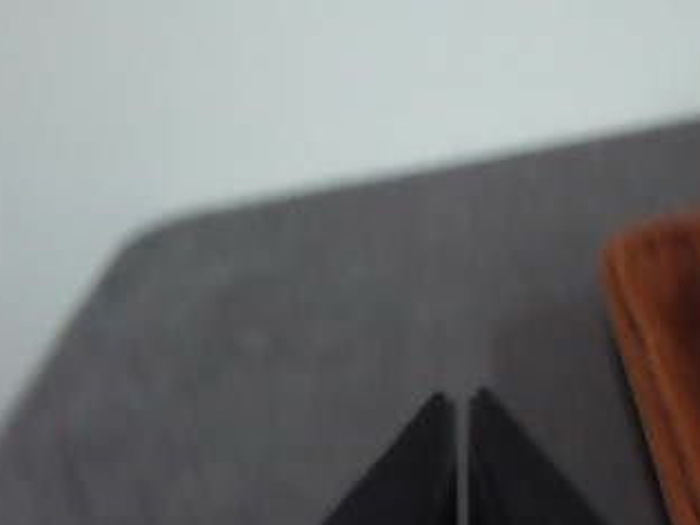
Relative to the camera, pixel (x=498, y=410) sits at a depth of 11 centimeters.
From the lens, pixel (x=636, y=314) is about 42 centimeters away.
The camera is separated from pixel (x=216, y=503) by 49 centimeters.
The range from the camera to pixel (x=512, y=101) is 74 centimeters.
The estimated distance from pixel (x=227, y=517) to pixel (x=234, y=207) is 36 centimeters.
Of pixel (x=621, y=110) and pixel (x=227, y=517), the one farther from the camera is pixel (x=621, y=110).
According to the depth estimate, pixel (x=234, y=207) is 80 centimeters from the camera.
